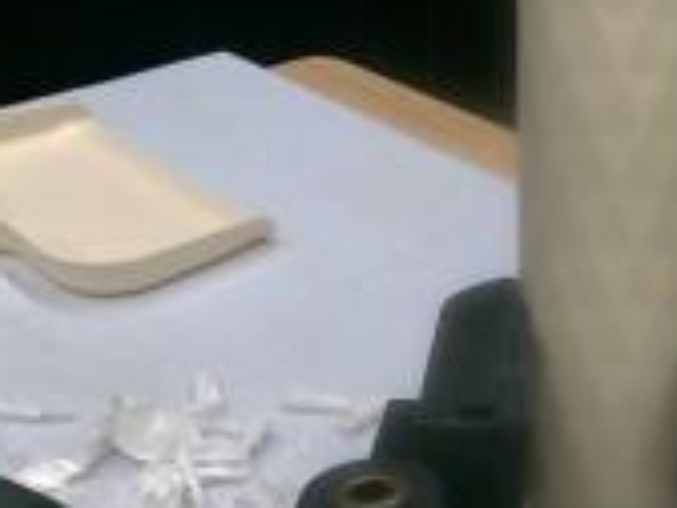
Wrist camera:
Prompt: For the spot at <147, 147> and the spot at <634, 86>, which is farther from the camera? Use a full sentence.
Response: When the spot at <147, 147> and the spot at <634, 86> are compared by camera distance, the farther is the spot at <147, 147>.

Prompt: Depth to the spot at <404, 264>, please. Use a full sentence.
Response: From where the picture was taken, the spot at <404, 264> is about 45.1 centimetres away.

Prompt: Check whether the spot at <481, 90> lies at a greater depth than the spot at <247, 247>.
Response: Yes

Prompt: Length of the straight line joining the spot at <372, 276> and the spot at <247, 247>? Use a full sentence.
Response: The estimated distance from the spot at <247, 247> to the spot at <372, 276> is 6.5 centimetres.

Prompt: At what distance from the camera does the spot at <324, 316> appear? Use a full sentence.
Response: The z-distance from the camera to the spot at <324, 316> is 41.2 centimetres.

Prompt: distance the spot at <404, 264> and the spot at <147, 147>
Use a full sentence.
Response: Between the spot at <404, 264> and the spot at <147, 147>, the distance is 18.4 centimetres.

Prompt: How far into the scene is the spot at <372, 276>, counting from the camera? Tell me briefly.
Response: The depth at the spot at <372, 276> is 44.1 centimetres.

